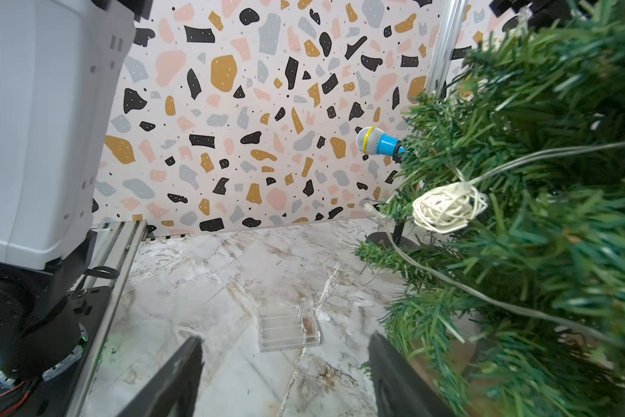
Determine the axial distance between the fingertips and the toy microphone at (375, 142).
400 mm.
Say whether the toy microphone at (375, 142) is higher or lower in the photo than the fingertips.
Higher.
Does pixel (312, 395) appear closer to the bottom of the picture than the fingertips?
Yes.
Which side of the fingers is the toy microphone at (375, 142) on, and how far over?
Right: 166 mm.
